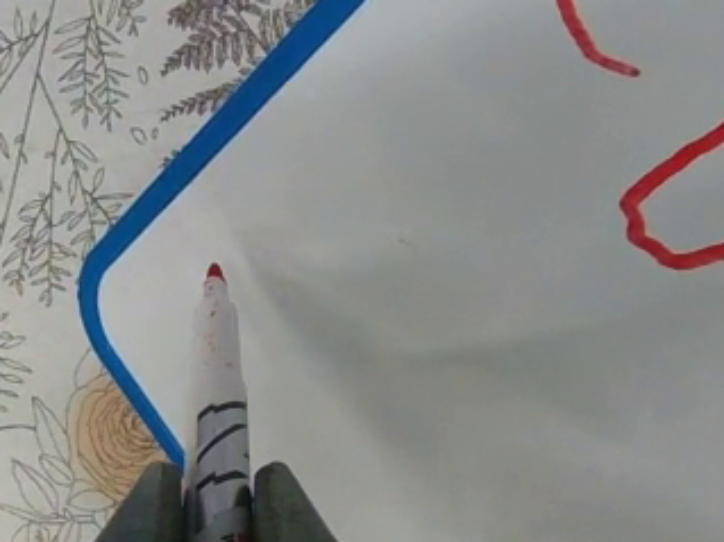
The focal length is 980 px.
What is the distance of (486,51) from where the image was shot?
6.33 inches

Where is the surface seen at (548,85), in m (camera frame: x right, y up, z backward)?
(0.028, 0.028, -0.158)

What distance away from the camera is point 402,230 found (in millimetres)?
180

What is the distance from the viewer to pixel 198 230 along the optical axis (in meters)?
0.205

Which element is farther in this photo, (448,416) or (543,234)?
(448,416)

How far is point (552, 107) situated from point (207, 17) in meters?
0.143

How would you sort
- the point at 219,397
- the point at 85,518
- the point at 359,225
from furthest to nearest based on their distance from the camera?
the point at 85,518, the point at 359,225, the point at 219,397

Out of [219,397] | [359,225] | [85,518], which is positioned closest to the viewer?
[219,397]

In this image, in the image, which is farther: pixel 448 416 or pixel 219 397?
pixel 448 416

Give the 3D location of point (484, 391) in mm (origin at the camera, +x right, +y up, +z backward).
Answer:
(22, -22, -183)

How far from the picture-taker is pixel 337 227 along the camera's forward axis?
0.187 metres

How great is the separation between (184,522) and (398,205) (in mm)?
73

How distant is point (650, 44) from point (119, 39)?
164 millimetres

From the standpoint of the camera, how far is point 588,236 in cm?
16.3

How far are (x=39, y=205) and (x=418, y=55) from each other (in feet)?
0.438

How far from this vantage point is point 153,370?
0.745 feet

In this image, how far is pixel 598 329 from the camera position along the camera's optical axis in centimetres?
16.8

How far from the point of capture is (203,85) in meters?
0.271

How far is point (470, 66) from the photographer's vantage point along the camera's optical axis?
0.163 m

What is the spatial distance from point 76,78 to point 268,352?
10.8 cm

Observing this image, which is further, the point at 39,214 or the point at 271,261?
the point at 39,214

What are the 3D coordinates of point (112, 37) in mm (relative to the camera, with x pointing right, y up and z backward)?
(-69, 64, -269)

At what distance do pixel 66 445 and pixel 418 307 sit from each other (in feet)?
0.382
